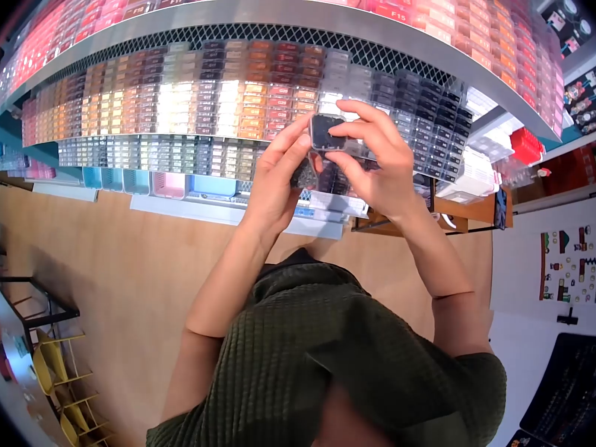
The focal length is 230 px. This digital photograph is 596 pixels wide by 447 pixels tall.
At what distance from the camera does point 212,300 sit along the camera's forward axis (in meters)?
0.290

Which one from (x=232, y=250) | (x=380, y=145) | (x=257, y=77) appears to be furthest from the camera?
(x=257, y=77)

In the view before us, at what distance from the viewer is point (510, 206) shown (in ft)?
2.002

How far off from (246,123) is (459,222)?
3.249ft

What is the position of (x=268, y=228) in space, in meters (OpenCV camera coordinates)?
(-0.035, 0.005, 0.278)

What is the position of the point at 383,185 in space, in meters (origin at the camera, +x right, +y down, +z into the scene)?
(0.092, -0.041, 0.234)

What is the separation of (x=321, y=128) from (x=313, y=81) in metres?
0.143

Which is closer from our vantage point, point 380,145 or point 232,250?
point 380,145

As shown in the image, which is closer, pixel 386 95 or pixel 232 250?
pixel 232 250

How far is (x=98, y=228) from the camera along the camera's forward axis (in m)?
1.173

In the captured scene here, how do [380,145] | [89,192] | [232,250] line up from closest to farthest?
[380,145] → [232,250] → [89,192]

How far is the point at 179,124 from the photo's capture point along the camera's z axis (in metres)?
0.350

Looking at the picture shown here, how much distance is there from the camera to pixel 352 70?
31.2cm

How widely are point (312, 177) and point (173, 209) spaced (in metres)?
1.320

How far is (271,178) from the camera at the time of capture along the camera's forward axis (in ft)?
0.831

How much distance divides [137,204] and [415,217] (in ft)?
5.017

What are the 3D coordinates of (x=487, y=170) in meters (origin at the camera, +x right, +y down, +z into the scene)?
(0.532, -0.147, 0.466)

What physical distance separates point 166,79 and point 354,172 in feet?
1.238

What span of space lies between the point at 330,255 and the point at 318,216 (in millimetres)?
307

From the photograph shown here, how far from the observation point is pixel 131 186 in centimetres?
78.6

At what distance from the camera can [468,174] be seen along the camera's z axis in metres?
0.465

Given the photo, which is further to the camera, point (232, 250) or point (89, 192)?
point (89, 192)

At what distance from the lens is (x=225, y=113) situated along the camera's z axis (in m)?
0.349
